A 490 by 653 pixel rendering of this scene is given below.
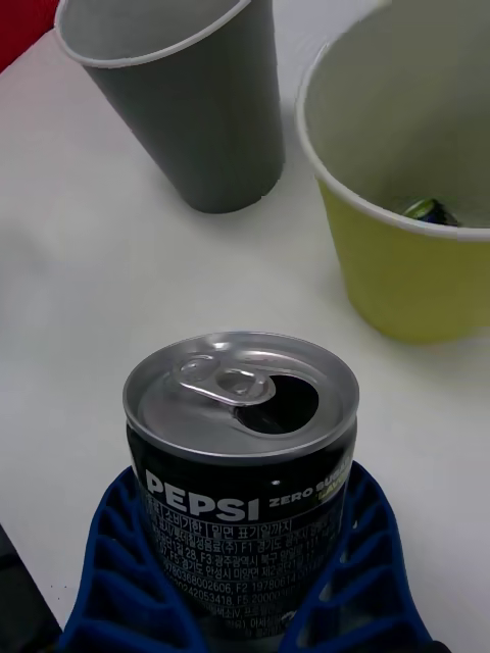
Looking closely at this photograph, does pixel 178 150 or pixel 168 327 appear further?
pixel 168 327

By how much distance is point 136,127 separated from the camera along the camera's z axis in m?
0.40

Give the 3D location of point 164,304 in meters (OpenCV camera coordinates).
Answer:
(-0.092, -0.030, 0.488)

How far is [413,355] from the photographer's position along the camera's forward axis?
40.2cm

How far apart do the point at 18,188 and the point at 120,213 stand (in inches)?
8.10

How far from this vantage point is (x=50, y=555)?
0.40 metres

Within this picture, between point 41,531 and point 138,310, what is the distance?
0.26 meters

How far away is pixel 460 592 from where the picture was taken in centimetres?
31.9

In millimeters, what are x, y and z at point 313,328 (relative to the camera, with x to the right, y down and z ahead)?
(79, -2, 436)

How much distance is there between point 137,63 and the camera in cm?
31.5

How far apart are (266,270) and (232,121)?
16.4cm

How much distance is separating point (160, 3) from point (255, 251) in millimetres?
283

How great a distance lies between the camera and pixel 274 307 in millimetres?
456

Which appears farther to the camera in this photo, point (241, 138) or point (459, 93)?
point (241, 138)

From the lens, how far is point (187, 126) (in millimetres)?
380

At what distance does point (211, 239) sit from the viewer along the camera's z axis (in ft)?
1.68

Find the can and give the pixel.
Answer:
(242, 464)

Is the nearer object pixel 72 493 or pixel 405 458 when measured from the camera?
pixel 405 458
